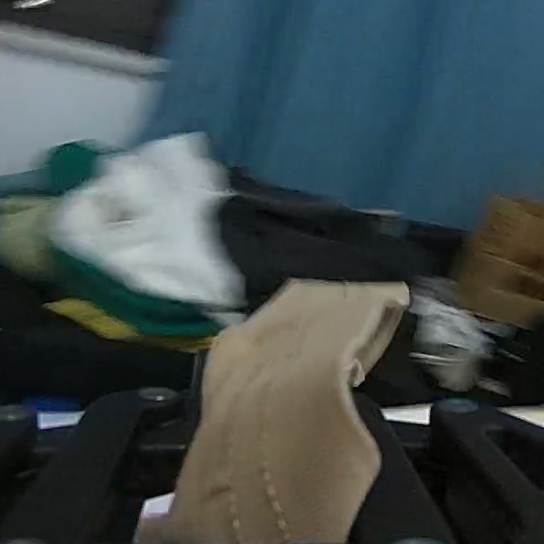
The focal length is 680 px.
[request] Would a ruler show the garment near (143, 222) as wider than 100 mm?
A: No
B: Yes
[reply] B
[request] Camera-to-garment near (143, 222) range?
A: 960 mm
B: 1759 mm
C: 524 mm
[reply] A
